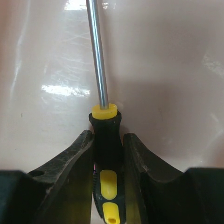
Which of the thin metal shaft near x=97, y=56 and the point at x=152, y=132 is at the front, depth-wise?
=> The thin metal shaft near x=97, y=56.
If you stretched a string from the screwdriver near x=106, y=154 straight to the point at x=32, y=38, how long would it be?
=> 3.3 in.
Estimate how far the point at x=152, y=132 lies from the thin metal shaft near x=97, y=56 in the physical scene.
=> 2.6 in.
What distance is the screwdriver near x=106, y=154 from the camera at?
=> 5.0 in.
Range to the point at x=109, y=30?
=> 4.7 in.
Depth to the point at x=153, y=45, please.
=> 4.8 in.
